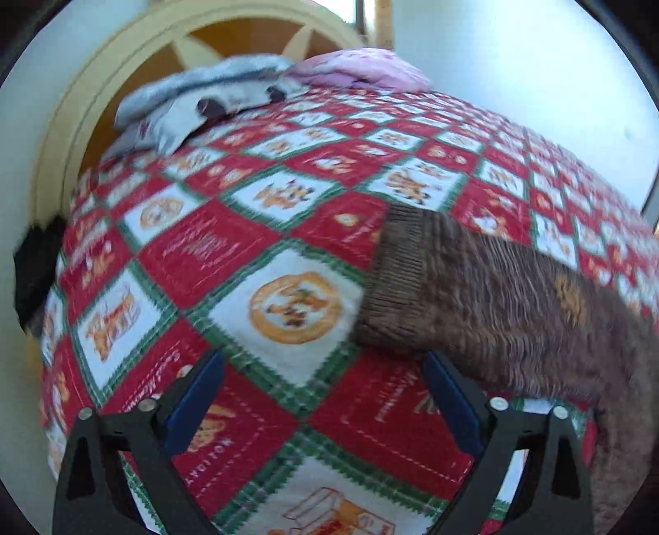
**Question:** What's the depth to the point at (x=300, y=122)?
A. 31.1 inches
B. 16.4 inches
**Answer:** B

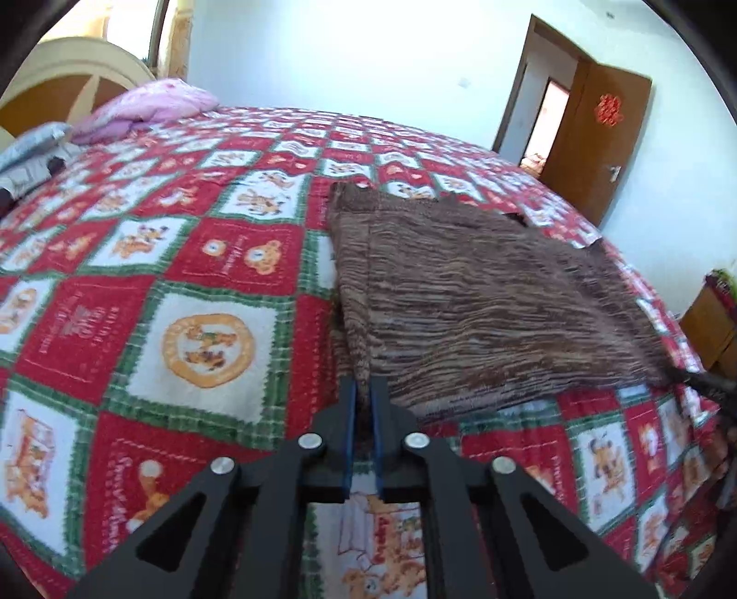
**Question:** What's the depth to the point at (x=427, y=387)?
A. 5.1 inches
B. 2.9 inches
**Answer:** A

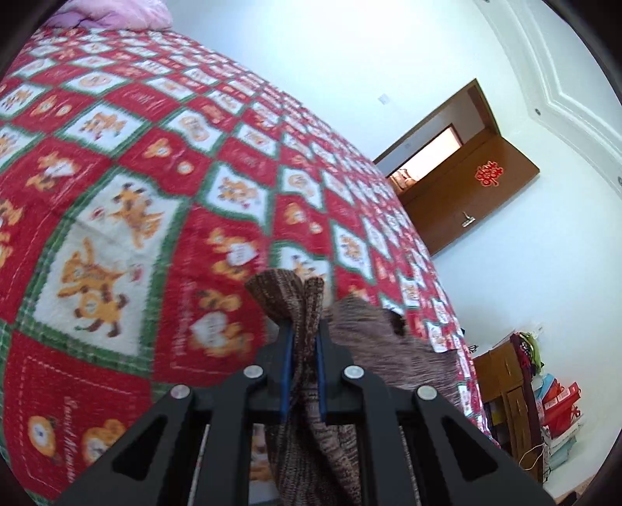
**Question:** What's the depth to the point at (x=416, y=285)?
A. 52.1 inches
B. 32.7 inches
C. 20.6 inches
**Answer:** C

